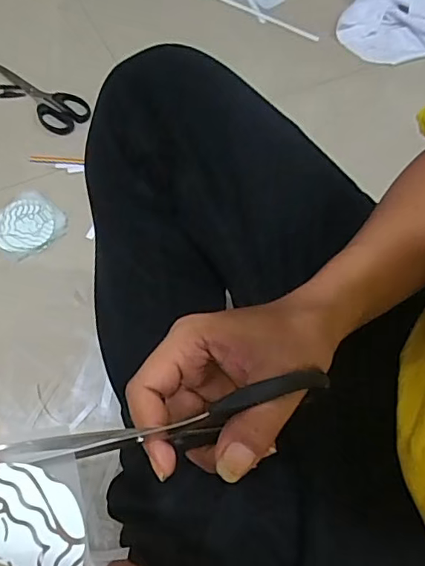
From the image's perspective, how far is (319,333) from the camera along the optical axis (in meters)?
0.30

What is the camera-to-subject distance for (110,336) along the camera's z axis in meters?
0.46

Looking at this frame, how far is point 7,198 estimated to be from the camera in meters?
0.69

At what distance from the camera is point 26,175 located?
71.6 centimetres

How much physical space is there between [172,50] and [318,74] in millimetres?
504

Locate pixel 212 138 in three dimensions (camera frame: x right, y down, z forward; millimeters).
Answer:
(-4, -113, 426)

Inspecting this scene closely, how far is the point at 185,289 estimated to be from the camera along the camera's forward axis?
1.434ft

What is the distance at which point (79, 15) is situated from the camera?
901 millimetres

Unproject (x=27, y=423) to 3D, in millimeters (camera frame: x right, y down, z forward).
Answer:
(-209, 160, 548)

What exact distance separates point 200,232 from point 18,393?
30.5 cm

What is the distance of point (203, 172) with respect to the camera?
41.6 cm

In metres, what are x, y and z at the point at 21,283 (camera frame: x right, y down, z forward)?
(-0.246, 0.003, 0.633)

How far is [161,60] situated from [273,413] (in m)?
0.31

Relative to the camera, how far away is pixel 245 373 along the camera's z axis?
0.29 metres

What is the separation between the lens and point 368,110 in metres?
0.86

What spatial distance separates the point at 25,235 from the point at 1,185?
0.10 metres

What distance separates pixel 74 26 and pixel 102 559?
2.752ft

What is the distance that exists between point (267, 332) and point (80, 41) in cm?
79.3
